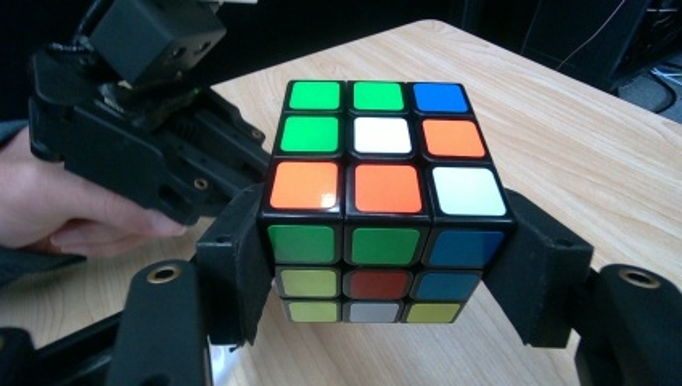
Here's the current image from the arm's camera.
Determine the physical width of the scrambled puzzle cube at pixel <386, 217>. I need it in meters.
0.049 meters
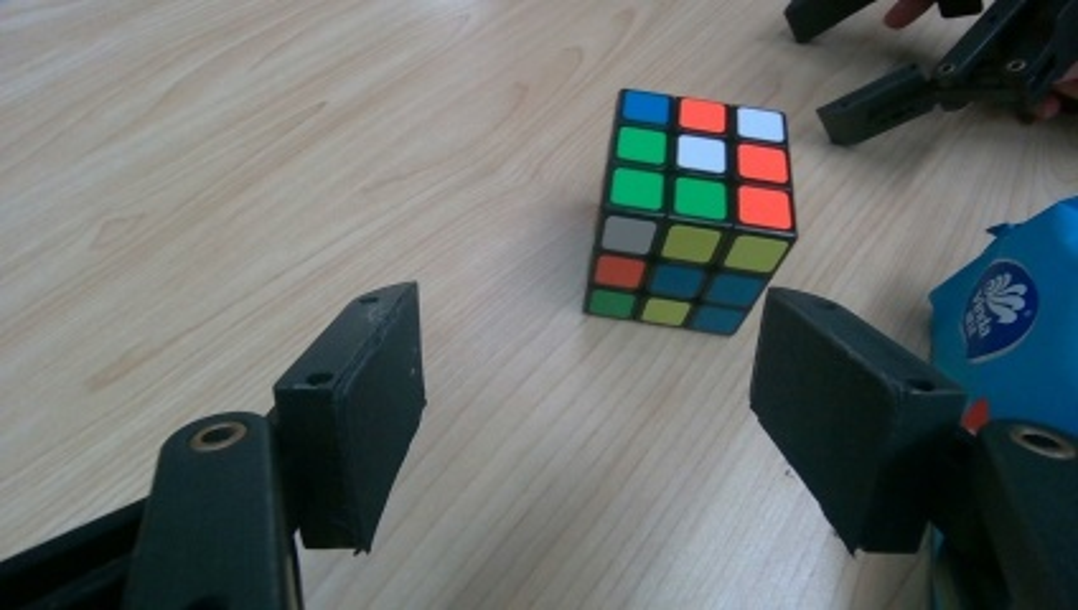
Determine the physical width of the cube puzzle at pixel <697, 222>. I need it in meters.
0.054 meters
